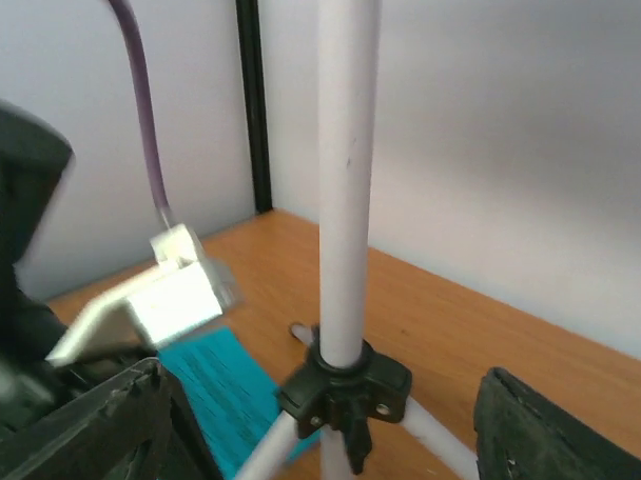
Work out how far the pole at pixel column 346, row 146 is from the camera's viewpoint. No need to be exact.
About 14 cm.
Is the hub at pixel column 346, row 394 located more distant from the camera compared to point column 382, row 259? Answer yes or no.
No.
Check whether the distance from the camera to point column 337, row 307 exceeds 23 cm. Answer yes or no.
No.
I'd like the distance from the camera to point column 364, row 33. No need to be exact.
About 12 cm.
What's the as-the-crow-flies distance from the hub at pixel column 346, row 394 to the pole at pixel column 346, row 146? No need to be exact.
About 11 cm.
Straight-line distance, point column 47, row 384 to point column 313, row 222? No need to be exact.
About 67 cm.
